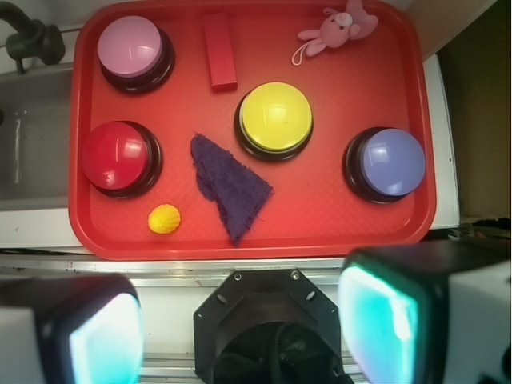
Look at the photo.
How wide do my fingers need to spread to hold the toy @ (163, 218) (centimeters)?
3.4 cm
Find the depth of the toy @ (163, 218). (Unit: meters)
0.263 m
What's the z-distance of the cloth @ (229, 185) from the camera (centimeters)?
27.9 cm
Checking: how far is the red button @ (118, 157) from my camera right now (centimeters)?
26.4 cm
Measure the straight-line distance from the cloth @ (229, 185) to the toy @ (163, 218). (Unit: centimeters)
7.5 cm
